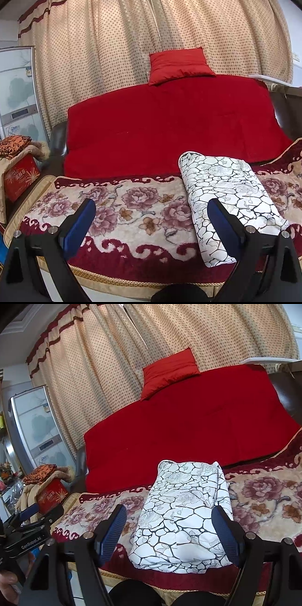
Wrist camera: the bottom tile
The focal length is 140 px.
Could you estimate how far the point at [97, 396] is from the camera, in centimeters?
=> 119.0 cm
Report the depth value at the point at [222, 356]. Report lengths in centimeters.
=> 73.0 cm
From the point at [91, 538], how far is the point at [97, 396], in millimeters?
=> 1350 mm
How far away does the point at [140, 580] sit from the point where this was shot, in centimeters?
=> 26.5 cm
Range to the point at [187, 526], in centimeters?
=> 23.1 cm
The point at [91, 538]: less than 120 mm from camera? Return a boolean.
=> True
